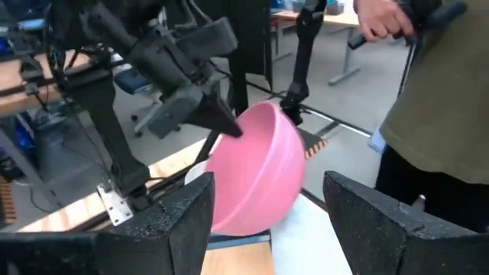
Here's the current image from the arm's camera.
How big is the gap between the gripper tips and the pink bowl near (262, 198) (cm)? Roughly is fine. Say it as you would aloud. Eleven centimetres
